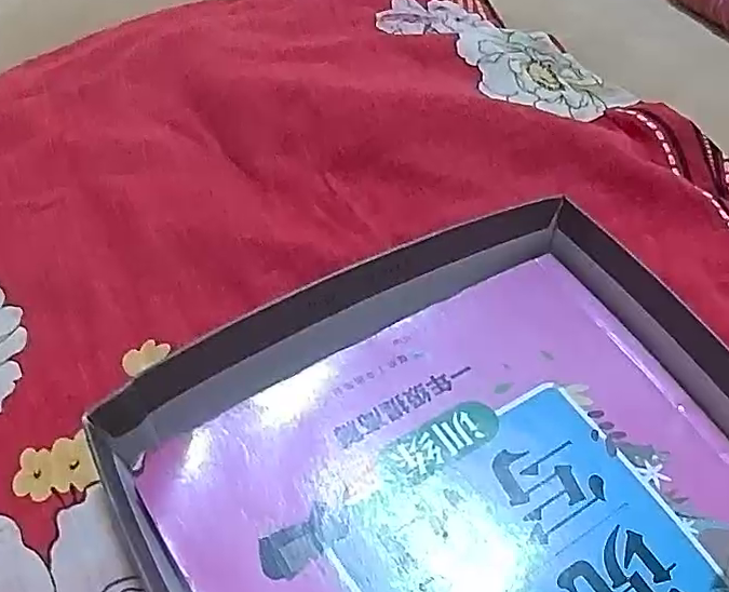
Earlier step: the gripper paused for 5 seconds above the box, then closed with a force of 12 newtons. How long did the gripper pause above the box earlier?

5 seconds

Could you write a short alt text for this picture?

A glossy book with Chinese writing on its cover lies in a shallow open box on floral fabric.

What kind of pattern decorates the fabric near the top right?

It has large pale flowers, with a dashed light line along dark stripes near the edge.

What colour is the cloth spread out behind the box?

The cloth is mostly red.

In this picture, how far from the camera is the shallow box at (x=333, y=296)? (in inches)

10.5

